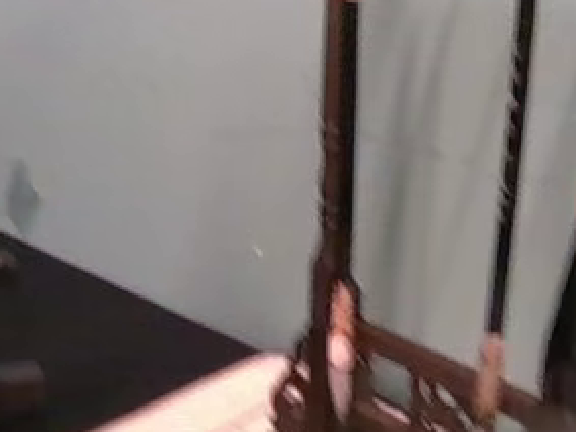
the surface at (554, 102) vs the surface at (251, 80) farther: The surface at (251, 80).
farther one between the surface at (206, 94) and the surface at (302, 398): The surface at (206, 94).
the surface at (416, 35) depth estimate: 47.0cm.
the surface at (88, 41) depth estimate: 70.2cm.
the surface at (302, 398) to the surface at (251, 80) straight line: 24.7cm.
